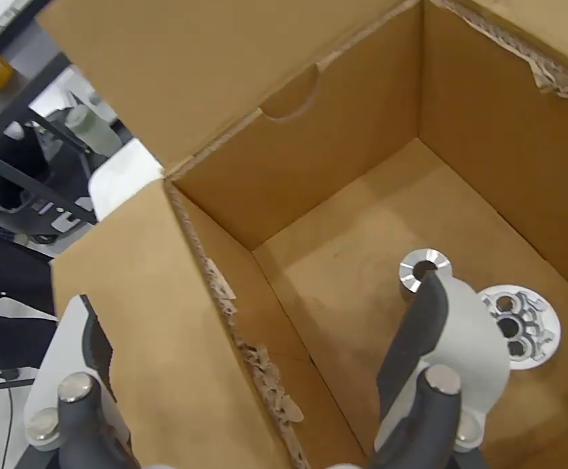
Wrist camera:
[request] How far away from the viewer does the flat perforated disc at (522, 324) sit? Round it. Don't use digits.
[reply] twenty-two centimetres
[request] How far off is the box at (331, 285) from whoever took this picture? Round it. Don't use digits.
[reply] thirty-three centimetres
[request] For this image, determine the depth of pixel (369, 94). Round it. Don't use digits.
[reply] twenty-eight centimetres
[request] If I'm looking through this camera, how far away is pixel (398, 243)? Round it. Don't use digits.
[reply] thirty-three centimetres
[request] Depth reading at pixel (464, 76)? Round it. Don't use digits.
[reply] twenty-four centimetres
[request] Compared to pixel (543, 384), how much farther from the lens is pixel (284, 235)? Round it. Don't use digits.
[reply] thirteen centimetres
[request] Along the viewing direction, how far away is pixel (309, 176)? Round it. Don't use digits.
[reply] thirty-three centimetres
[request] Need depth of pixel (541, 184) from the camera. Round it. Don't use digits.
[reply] twenty-three centimetres
